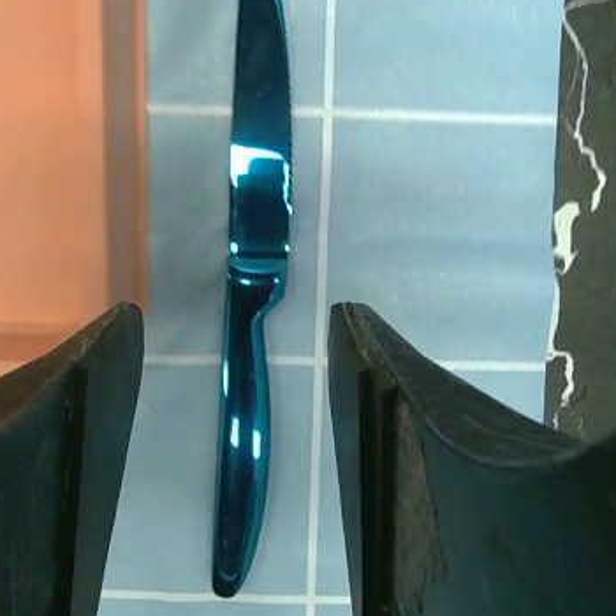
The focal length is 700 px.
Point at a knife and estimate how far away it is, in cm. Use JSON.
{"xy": [261, 94], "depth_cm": 22.0}
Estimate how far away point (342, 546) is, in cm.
23.2
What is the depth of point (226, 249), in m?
0.225
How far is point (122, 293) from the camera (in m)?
0.205
